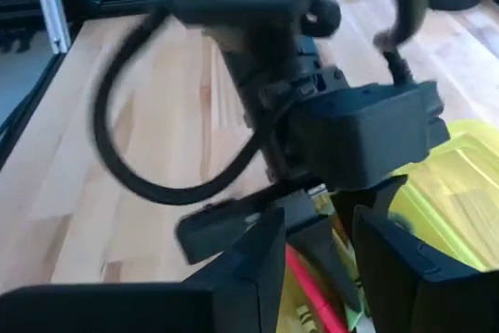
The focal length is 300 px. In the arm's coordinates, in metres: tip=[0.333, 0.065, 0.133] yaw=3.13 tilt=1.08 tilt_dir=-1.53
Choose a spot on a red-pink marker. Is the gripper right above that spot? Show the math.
Red-pink marker: at (306, 289)
Spot straight below the gripper: (321, 317)
Gap right in the image ≈ -0.010 m
Gap up in the image ≈ 0.020 m
Image right, in the arm's axes = (cos(yaw), sin(yaw)) = (cos(3.13), sin(3.13)) = (-1.000, 0.012)
Image up, in the arm's axes = (-sin(yaw), cos(yaw)) = (-0.012, -1.000)
Move = gap right * image right + gap up * image up = -0.010 * (-1.000, 0.012) + 0.020 * (-0.012, -1.000) = (0.010, -0.020) m
Target = tip + move = (0.333, 0.065) + (0.010, -0.020) = (0.343, 0.045) m
Distance to move = sqrt(0.010^2 + (-0.020)^2) = 0.022 m
Lined up (within 0.02 m)? 0.022 >= 0.02, so no
